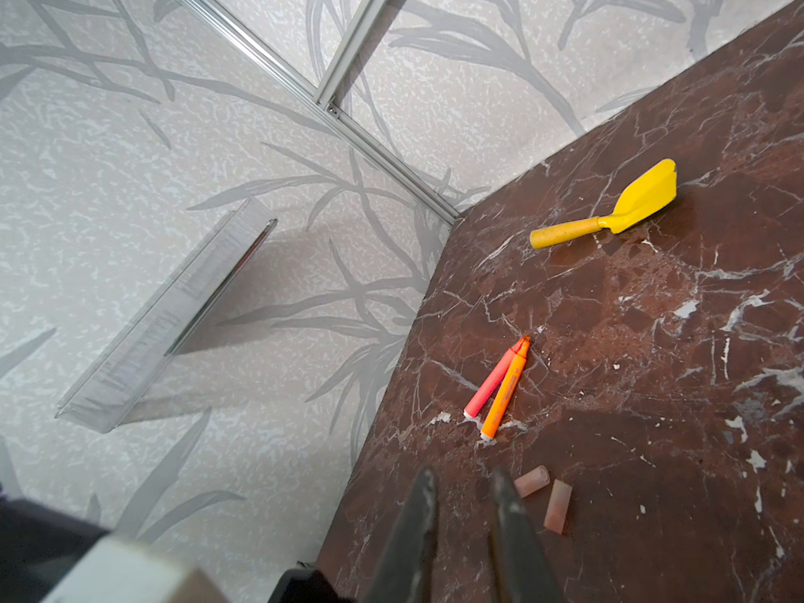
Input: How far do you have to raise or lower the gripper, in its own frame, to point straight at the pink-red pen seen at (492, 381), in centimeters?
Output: down by 24.3
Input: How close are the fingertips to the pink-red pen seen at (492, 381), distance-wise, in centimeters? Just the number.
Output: 38.9
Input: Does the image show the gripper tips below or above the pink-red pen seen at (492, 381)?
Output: below
